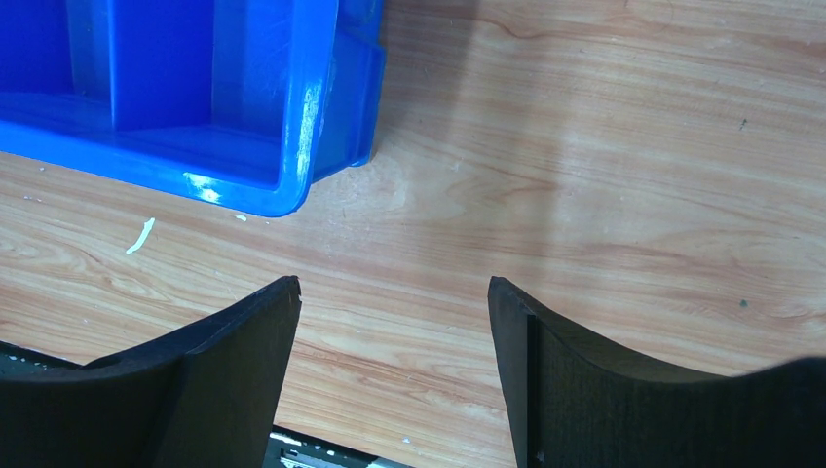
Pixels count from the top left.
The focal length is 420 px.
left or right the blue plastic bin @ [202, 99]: left
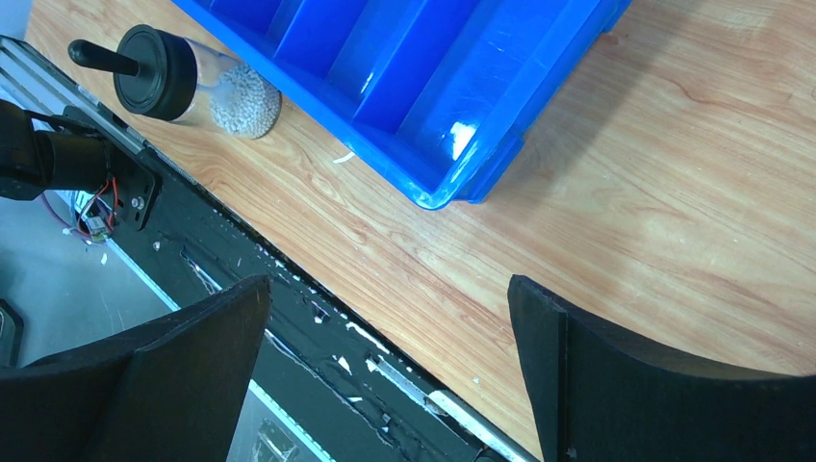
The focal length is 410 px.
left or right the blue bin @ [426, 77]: right
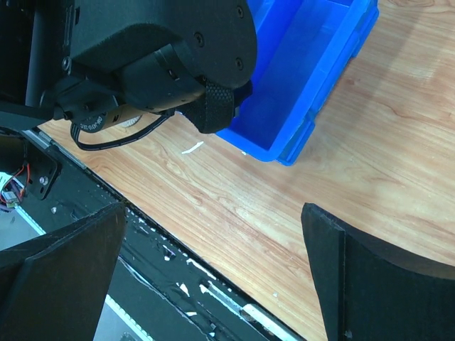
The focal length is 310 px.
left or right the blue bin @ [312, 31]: right
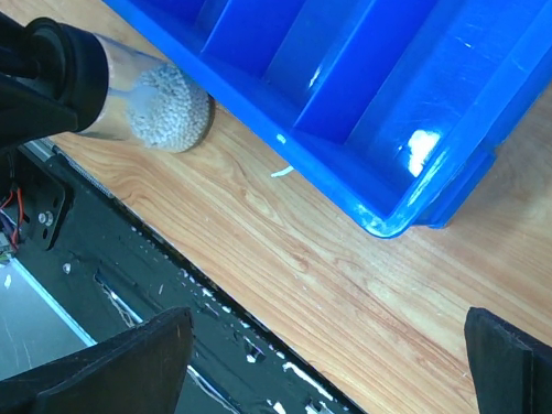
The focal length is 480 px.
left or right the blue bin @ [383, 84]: right
